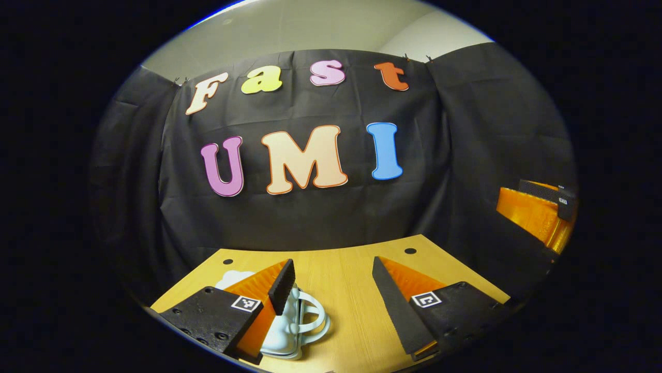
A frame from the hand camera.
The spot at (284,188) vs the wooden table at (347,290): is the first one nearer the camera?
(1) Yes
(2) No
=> (2)
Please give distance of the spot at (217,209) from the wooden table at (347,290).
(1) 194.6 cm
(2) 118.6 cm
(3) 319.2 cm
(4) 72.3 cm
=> (4)
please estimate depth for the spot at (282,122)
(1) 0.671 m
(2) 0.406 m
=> (1)
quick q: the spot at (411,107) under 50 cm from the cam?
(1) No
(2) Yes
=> (1)
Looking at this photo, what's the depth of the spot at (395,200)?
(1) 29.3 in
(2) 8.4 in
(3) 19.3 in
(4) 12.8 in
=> (1)
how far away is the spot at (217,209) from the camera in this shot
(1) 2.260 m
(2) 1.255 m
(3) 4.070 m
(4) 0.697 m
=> (4)
